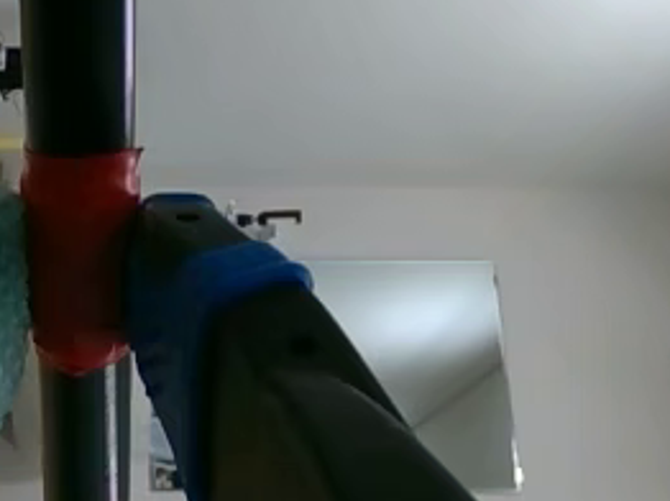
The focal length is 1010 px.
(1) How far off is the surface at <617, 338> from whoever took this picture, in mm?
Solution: ~2868 mm
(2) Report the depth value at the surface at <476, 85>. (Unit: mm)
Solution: ~2380 mm
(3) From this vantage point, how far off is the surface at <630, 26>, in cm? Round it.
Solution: ~219 cm
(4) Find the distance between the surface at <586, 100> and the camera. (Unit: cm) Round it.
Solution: ~248 cm
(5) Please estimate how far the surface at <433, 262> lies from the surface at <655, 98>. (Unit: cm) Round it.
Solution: ~73 cm
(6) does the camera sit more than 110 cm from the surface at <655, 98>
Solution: yes
